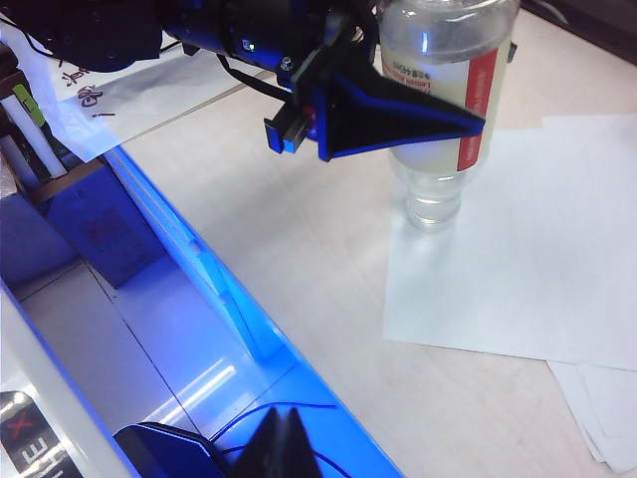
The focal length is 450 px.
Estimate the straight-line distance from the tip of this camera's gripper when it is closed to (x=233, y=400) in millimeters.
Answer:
1092

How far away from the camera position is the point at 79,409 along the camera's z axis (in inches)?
11.88

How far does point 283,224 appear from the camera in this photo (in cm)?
37.7

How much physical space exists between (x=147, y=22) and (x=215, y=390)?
1009 mm

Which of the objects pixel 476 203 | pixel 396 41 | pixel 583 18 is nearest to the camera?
pixel 396 41

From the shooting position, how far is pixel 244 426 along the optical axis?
1.07 metres

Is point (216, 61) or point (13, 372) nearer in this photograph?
point (13, 372)

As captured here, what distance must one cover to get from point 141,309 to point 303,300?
40.90 inches

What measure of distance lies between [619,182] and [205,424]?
3.284 feet

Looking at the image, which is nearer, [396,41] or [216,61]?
[396,41]

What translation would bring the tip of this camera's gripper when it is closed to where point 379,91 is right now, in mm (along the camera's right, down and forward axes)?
(36, -109, 128)

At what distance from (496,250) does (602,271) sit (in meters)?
0.08

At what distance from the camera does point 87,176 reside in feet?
3.22

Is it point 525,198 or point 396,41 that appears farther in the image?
point 525,198

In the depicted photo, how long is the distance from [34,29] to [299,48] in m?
0.15

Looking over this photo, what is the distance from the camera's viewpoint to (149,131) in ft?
1.44

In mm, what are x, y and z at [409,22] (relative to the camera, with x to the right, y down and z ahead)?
(42, -106, 224)

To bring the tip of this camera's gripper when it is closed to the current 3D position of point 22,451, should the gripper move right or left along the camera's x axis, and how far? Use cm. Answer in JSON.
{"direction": "left", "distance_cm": 18.2}

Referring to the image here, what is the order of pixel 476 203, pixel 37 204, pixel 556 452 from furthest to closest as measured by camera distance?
pixel 37 204 → pixel 476 203 → pixel 556 452

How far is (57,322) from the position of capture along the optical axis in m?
1.24

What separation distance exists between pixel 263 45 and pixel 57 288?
1.29m

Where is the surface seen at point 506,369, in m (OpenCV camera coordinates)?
(0.123, 0.089, 0.307)

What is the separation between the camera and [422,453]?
0.28 meters

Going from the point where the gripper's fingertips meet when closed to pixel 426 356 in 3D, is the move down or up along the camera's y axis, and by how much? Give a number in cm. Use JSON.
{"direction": "down", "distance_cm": 4.5}

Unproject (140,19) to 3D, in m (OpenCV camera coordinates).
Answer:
(-0.104, -0.124, 0.258)

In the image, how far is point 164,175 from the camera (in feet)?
1.34

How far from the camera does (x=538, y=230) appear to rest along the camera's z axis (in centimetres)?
36.4
